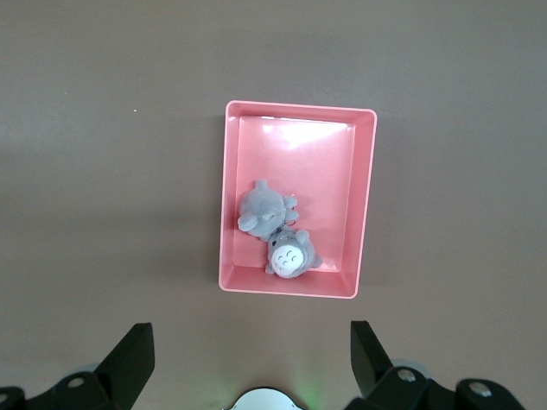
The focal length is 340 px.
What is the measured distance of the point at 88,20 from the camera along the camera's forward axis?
0.603 meters

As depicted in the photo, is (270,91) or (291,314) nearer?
(270,91)

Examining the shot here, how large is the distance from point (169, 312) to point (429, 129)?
2.068 ft

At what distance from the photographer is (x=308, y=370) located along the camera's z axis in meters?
0.711

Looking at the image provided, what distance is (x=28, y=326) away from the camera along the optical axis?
0.706 metres

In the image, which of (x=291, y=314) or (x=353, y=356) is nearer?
(x=353, y=356)

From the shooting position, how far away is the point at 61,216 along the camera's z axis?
664 millimetres

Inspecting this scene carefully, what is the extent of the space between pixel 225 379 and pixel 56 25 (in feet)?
2.533

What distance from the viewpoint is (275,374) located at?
0.714m

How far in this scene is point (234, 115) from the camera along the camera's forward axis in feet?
1.897

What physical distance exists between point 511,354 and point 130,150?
0.885 meters

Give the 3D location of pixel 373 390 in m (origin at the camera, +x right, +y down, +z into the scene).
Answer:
(0.030, 0.056, 0.100)

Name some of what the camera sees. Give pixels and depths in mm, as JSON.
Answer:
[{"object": "pink bin", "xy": [348, 205], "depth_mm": 647}, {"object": "toys", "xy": [276, 225], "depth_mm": 609}]

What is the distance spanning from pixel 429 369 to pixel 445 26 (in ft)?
2.242

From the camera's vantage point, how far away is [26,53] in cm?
61.4

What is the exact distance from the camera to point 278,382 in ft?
2.353

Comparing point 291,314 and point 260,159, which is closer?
point 260,159

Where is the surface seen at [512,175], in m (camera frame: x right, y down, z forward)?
(0.458, -0.057, 0.635)
